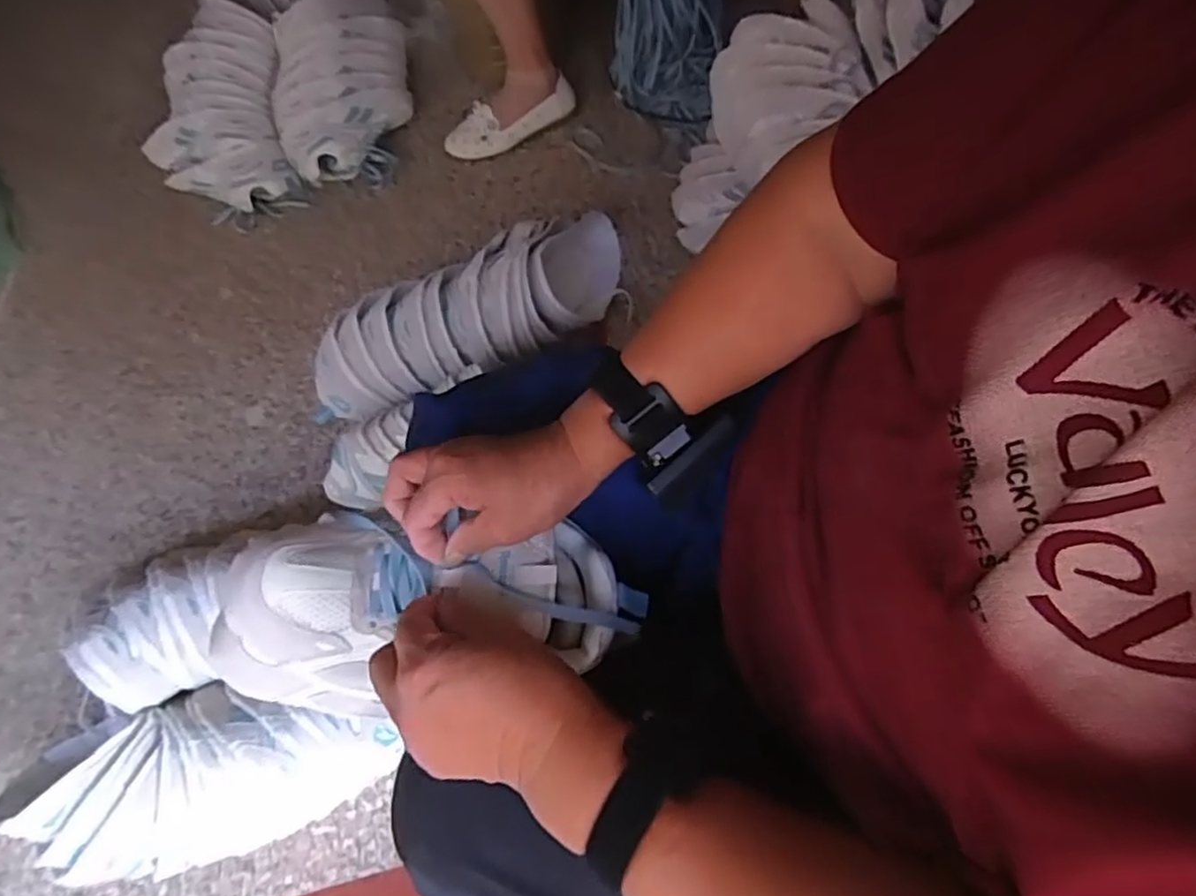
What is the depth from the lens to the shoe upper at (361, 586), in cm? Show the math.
Opposite edges: (220, 602), (636, 629)
Physical size across the view ≈ 25.5 cm
Apparent size = √((636 - 220)² + (629 - 602)²) = 417 px
Focal length ≈ 670 px
Distance from the camera = focal length · physical size / apparent size = 670 · 25.5 / 417 = 41.0 cm
